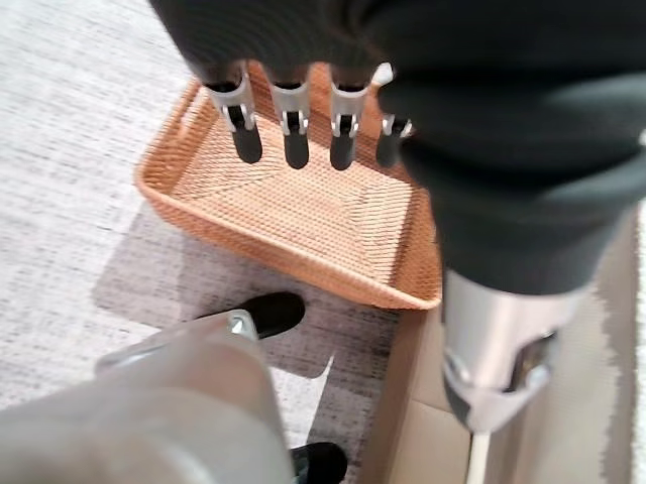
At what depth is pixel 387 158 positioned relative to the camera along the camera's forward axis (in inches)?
6.23

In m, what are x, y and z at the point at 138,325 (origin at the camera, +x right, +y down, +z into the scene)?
(-0.293, 0.100, 0.488)

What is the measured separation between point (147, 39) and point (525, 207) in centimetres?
77.5

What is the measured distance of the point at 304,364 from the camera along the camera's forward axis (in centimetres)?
54.7

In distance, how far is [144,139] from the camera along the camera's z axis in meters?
0.557

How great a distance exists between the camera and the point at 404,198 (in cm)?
58.0

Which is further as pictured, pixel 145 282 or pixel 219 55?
pixel 145 282

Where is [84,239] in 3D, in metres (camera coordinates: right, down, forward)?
(-0.382, -0.032, 0.494)

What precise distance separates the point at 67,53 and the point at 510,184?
2.552 feet

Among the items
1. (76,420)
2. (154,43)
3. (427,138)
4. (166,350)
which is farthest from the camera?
(154,43)

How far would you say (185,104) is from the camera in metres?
0.375

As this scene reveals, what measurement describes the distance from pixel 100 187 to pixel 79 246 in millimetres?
103

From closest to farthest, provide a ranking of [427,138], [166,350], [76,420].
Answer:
[427,138] < [76,420] < [166,350]

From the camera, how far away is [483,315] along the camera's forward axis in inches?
3.40

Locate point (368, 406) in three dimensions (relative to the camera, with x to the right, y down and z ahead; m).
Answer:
(0.069, 0.259, 0.560)

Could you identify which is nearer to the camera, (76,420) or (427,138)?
(427,138)

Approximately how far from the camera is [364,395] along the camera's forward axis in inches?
22.15

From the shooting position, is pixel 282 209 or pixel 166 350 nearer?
pixel 166 350

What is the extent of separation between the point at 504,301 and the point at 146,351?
1.115 feet

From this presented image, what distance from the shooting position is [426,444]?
34.8 cm

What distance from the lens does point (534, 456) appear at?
31.6cm

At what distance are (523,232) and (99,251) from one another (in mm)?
587
